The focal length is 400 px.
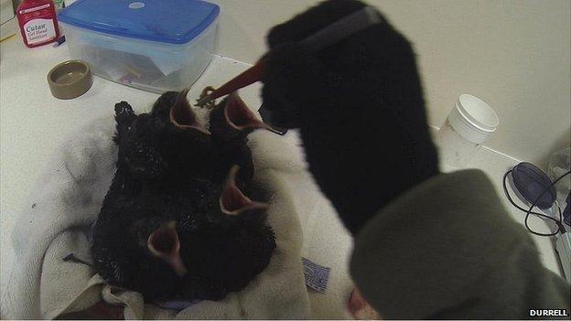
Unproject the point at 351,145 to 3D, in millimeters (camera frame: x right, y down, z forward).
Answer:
(60, -13, 365)

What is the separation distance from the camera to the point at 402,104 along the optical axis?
1.25 feet

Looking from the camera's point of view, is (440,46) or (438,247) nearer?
(438,247)

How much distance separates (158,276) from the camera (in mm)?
472

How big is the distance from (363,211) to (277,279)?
184 mm

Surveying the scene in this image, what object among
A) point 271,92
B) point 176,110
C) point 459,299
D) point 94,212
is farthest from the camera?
point 94,212

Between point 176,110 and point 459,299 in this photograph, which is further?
point 176,110

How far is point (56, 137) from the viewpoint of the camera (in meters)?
0.71

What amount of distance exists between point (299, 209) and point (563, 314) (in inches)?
15.4

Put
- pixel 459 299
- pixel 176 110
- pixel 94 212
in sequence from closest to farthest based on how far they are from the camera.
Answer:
pixel 459 299 → pixel 176 110 → pixel 94 212

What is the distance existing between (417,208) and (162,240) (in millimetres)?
271

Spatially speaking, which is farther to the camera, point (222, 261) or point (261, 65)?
point (222, 261)

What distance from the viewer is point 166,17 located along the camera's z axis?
77 centimetres

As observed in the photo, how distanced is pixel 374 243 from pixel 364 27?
0.20 meters

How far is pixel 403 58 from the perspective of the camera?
0.40m

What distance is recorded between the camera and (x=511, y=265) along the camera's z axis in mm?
321

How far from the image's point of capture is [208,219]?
1.54 ft

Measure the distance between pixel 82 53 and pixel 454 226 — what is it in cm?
80

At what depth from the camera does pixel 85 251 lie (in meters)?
0.55

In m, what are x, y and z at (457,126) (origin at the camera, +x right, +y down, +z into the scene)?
(0.28, -0.06, 0.65)

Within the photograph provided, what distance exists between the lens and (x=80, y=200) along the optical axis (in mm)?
580

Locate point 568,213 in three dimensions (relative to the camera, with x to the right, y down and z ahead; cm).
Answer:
(46, 9, 66)

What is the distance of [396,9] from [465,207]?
1.50ft
